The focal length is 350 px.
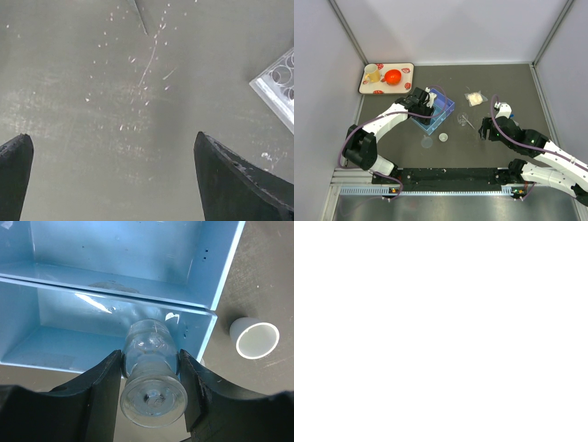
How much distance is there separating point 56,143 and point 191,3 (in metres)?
0.182

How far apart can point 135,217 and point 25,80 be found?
16.9cm

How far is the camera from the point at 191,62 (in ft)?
1.017

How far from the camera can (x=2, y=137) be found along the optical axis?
0.342 metres

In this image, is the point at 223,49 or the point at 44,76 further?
the point at 44,76

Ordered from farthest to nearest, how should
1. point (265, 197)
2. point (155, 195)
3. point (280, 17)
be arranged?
point (155, 195) → point (280, 17) → point (265, 197)

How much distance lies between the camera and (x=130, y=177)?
0.323 metres

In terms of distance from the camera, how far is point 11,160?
118 millimetres

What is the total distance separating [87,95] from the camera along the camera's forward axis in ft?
1.069

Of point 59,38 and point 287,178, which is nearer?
point 287,178

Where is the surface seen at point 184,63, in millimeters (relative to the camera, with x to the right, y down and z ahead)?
(33, -42, 311)

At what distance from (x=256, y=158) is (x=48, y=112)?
196 millimetres

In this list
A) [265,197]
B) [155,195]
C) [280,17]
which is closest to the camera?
[265,197]

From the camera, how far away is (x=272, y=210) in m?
0.079

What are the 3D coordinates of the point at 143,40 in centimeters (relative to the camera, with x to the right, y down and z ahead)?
(-0.4, -6.4, 31.5)

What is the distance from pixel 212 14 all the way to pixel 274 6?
0.171 feet

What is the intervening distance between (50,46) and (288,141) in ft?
0.760

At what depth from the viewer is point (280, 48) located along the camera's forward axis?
298mm

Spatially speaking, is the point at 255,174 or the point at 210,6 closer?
the point at 255,174

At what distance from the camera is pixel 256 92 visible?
30.3cm

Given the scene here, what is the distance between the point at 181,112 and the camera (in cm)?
31.3

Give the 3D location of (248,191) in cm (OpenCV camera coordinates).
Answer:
(2.6, 2.1, 9.3)

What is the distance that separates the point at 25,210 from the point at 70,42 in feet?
0.569
